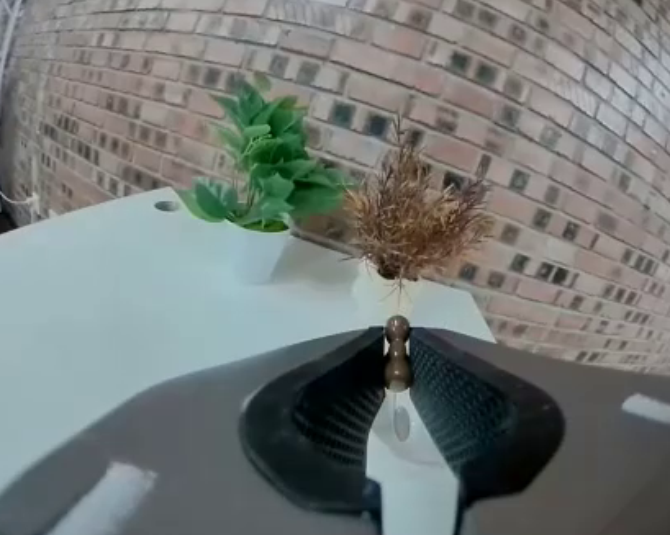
need distance the spoon seen at (x=397, y=357) to the spot at pixel (x=525, y=33)
[a] 198 cm
[b] 113 cm
[c] 64 cm
[d] 350 cm
[c]
What is the depth value of the spoon seen at (x=397, y=357)?
[a] 4 cm
[b] 7 cm
[c] 11 cm
[c]
How far away does the spot at pixel (x=343, y=156) sit from the point where this was shot?
[a] 47 cm
[b] 86 cm
[c] 156 cm
[d] 285 cm
[a]
